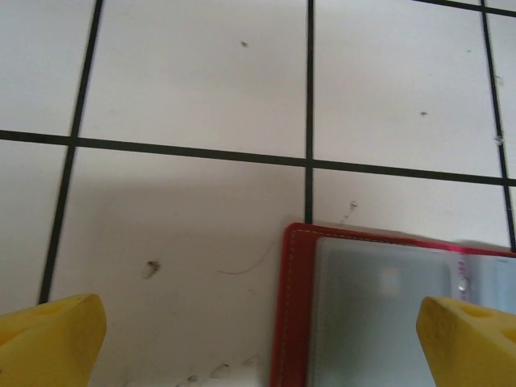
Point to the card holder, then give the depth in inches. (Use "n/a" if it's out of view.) 372,314, 5.1 inches
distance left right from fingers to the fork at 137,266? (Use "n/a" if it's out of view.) n/a
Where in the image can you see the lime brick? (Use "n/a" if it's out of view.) n/a
